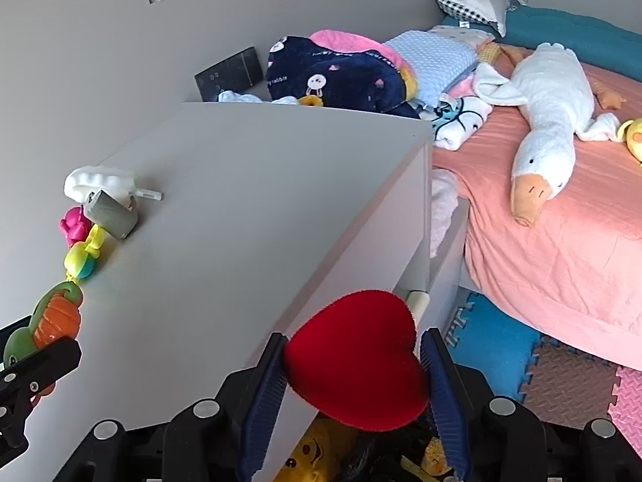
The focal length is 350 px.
### In a depth map from this camera where larger values mean farther, would the red heart have a larger value than the yellow plush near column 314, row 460?
No

### If the red heart were perfectly sharp in this shot, would any blur on the yellow plush come from it being in front of the focus or behind the focus?
Behind the focus

